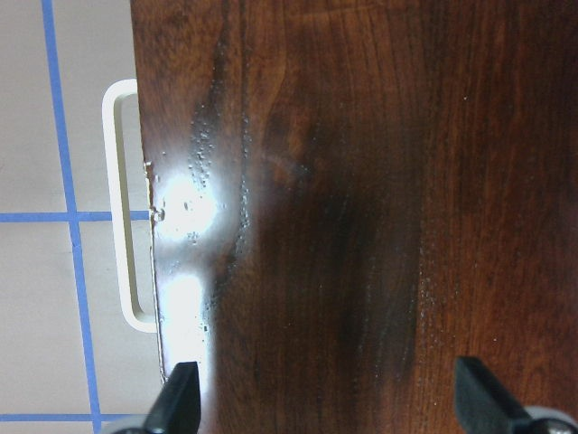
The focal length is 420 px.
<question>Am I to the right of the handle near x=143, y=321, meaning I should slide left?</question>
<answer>yes</answer>
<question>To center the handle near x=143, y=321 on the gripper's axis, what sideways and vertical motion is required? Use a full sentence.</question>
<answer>In gripper coordinates, pointing the fingers straight at the handle near x=143, y=321 calls for a shift of 11.6 centimeters left and 2.8 centimeters down.</answer>
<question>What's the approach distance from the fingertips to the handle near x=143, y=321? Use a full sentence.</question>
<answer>The forward distance from the fingertips along the gripper's pointing direction to the handle near x=143, y=321 is 12.6 centimeters.</answer>
